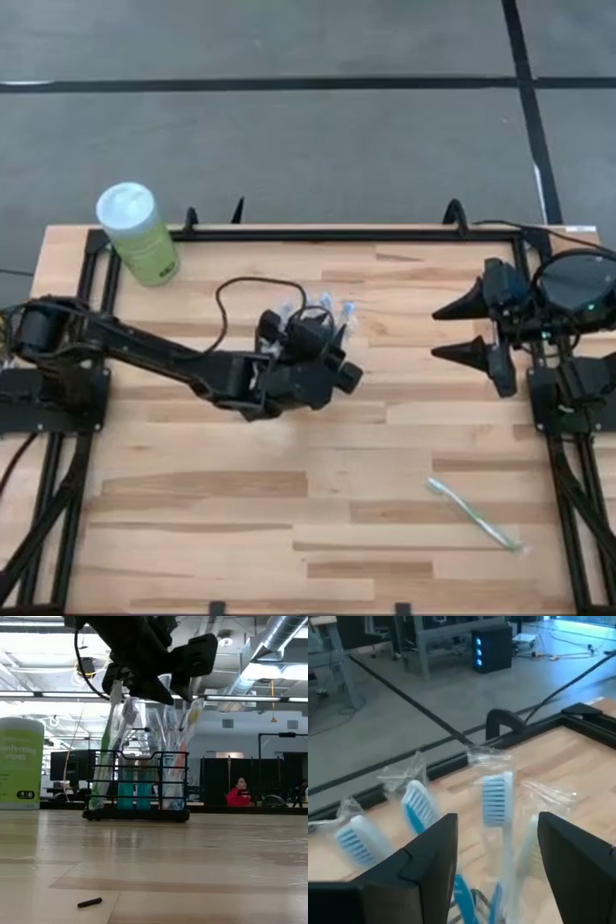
how far is the hand from the wrapped toothbrush at 498,801 at the finger tips The straight-line distance between the gripper tips and the wrapped toothbrush at 498,801 is 0.036 m.
